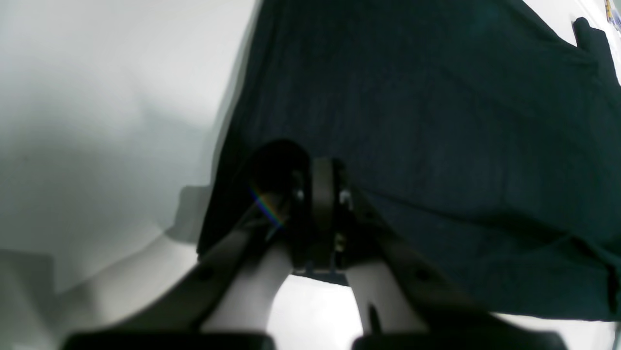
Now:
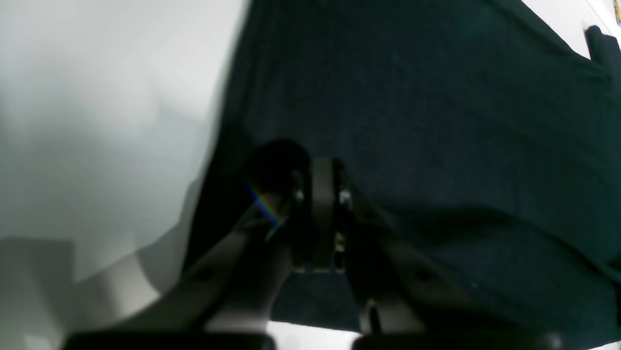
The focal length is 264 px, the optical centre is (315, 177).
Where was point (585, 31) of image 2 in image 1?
[573, 23]
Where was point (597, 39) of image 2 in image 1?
[585, 31]
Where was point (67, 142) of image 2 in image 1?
[102, 68]
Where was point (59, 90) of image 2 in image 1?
[98, 21]
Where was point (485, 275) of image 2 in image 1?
[480, 228]
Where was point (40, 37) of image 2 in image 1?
out of view
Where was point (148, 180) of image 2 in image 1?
[174, 111]
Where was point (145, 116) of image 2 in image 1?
[173, 53]
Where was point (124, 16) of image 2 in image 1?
out of view
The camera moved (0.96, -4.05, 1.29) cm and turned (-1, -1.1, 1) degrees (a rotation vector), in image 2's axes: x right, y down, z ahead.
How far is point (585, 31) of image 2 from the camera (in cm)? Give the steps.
In image 1: (573, 23)
Lens distortion: too large to triangulate
Depth by eye ≈ 40.8 cm
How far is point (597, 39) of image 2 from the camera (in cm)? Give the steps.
In image 1: (585, 31)
Lens distortion: too large to triangulate
Depth by eye ≈ 40.2 cm
